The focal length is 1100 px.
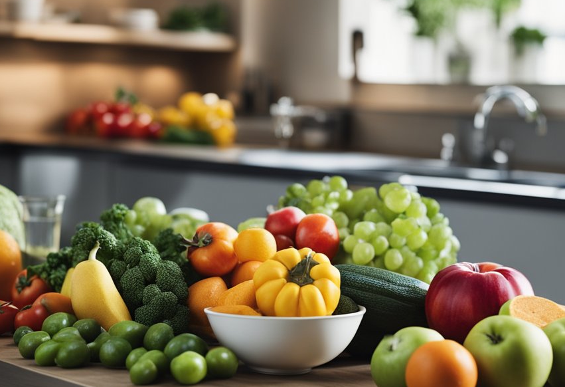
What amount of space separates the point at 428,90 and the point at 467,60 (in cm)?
26

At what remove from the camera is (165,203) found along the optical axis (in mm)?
4581

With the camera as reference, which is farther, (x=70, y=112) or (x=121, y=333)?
(x=70, y=112)

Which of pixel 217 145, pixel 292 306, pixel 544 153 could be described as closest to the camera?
pixel 292 306

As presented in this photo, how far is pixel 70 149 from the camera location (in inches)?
196

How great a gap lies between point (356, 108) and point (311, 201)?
134 inches

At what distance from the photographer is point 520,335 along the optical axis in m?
1.21

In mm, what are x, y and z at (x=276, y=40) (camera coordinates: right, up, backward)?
(-30, 776, -5541)

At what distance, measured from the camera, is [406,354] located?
124cm

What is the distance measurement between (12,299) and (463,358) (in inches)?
30.9

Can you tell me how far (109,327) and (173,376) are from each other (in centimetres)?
20

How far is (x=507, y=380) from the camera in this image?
1.21m

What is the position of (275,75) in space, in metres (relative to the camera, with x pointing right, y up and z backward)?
(-0.04, 0.60, -5.59)

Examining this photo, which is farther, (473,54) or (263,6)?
(263,6)

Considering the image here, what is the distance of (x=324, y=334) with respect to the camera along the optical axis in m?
1.33

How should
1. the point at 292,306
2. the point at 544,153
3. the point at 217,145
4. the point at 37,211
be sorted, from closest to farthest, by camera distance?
1. the point at 292,306
2. the point at 37,211
3. the point at 544,153
4. the point at 217,145

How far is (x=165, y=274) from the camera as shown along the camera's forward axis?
1481 mm

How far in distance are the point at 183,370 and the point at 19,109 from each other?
4578mm

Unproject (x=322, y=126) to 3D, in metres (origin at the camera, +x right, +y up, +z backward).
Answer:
(0.18, 0.31, -5.07)

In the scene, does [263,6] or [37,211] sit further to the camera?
[263,6]

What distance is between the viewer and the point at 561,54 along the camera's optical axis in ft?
14.7

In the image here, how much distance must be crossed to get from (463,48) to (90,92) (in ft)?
6.98

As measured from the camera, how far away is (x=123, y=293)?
1.50 m
